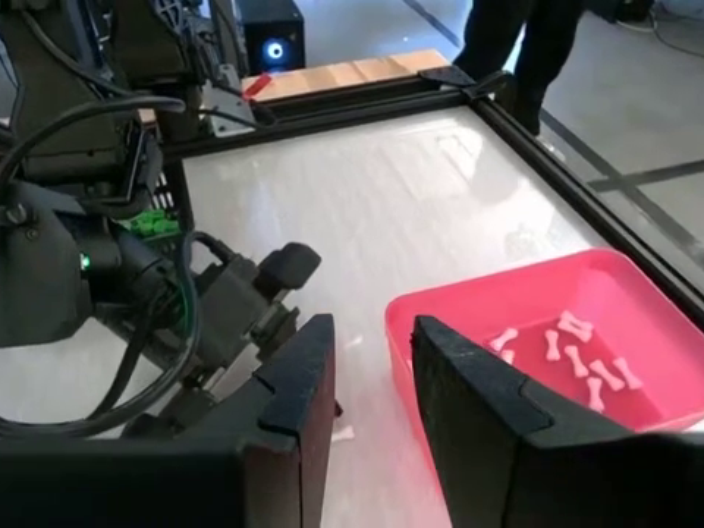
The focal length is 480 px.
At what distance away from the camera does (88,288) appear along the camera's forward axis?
22.6 cm

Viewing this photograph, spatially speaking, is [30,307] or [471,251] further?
[471,251]

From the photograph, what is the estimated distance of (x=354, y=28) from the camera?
2.98m

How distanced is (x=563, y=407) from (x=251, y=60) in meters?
2.14

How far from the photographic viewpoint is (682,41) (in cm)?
265.8

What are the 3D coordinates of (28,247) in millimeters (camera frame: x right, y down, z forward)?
(-146, -8, 211)

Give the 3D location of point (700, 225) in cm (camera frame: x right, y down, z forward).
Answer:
(119.0, -13.3, 165.2)

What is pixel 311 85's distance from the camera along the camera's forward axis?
27.06 inches

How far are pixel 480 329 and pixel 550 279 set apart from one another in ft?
0.21

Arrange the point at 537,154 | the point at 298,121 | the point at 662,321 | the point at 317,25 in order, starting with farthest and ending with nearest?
the point at 317,25 → the point at 298,121 → the point at 537,154 → the point at 662,321

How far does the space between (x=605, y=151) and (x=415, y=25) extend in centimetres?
159.5

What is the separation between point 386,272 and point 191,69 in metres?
0.29

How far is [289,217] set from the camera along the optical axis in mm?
484

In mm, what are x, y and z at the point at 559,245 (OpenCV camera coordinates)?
(193, -17, 449)

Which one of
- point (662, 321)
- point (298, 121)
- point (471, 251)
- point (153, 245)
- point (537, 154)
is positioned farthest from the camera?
point (298, 121)

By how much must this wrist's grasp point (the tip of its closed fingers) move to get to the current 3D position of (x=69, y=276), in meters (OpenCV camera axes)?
(-0.135, -0.012, 0.103)

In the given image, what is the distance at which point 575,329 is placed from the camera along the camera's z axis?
37.3 cm

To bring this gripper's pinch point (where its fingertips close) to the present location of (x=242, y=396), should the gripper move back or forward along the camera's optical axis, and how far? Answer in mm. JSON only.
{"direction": "back", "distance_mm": 41}

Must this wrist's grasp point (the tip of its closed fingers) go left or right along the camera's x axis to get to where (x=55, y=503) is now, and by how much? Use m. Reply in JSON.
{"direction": "left", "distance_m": 0.030}

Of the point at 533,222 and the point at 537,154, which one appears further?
the point at 537,154

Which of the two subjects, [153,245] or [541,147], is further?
[541,147]

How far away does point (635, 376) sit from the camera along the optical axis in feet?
1.13

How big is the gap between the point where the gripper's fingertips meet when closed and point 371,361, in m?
0.26

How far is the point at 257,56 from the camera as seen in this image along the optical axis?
1.97 meters

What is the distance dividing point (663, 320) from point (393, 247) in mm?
220

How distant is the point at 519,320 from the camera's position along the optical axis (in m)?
0.38

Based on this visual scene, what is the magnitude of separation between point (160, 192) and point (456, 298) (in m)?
0.31
